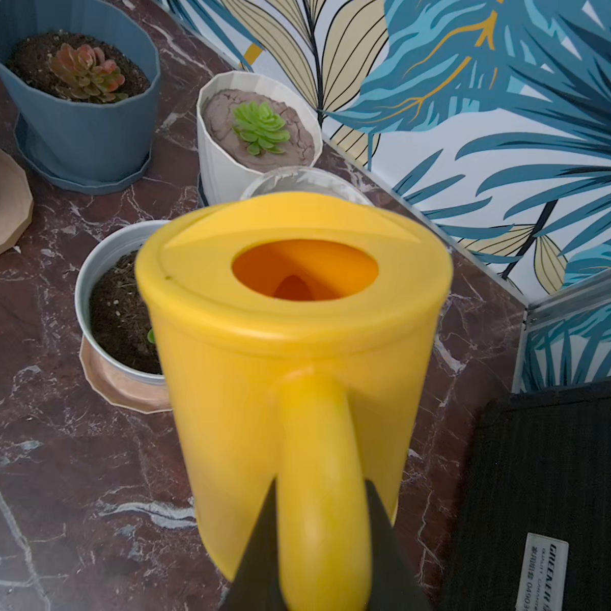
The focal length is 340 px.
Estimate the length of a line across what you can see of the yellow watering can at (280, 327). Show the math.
Real size ≈ 13.5 cm
Edges: (222, 572), (312, 193)
Apparent size = √((312 − 222)² + (572 − 193)²) = 390 px
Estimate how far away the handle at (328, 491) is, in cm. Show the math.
Real size ≈ 1.5 cm
Edges: (277, 493), (364, 490)
Apparent size = √((364 − 277)² + (493 − 490)²) = 87 px
Distance = focal length × real size ÷ apparent size = 340 × 1.5 ÷ 87 = 5.9 cm
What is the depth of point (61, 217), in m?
0.38
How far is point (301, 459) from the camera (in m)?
0.06
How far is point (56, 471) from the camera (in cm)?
30.5
